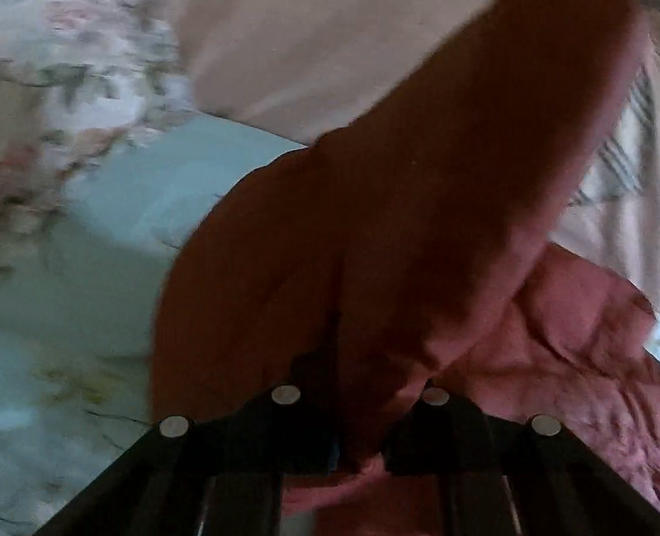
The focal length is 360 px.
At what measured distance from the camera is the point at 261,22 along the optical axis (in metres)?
0.308

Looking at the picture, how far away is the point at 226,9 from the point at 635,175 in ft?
1.682

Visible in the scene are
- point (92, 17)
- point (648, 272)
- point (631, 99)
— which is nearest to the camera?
point (92, 17)

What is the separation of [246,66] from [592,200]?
43.3 centimetres

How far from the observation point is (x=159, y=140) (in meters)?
0.336

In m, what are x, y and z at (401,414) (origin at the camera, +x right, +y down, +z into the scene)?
(0.016, 0.034, 0.078)

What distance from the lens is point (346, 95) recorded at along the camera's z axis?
1.120 ft

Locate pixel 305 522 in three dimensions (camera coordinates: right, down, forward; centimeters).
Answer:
(-1.9, 16.2, 19.0)

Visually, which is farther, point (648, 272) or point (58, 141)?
point (648, 272)

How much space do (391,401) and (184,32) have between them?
42.6 centimetres

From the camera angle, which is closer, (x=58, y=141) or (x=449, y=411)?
(x=449, y=411)

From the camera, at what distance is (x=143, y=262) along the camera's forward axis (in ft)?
0.864

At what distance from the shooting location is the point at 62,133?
0.248m

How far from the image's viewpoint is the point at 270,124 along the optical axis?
1.253ft

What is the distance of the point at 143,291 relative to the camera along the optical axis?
0.820ft

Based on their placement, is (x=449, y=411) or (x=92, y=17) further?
(x=92, y=17)

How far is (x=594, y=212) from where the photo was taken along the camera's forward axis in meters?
0.361

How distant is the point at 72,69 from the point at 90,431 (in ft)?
0.961

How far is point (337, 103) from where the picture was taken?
34.9 cm

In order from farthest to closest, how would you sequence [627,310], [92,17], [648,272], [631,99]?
[648,272], [627,310], [631,99], [92,17]

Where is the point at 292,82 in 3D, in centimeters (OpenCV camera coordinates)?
(-4.2, -19.2, 34.4)

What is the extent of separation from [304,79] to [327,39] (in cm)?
5.0

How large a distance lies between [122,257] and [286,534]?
232 mm
